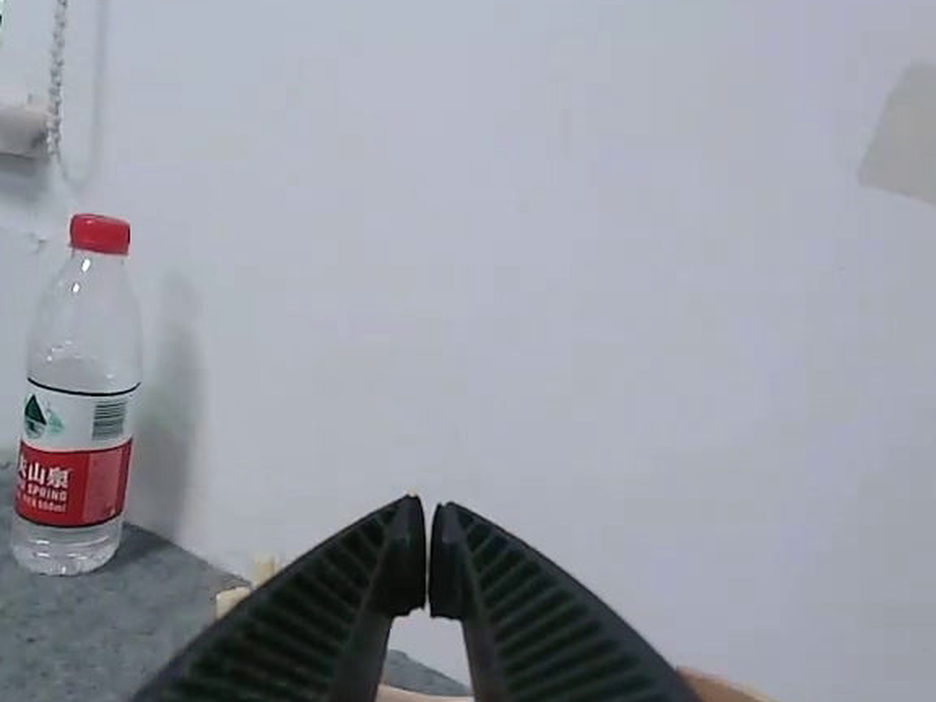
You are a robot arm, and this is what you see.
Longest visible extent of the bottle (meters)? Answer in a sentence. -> The estimated length of the bottle is 0.223m.
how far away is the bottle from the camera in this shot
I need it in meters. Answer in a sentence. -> The z-distance from the camera to the bottle is 0.446m.
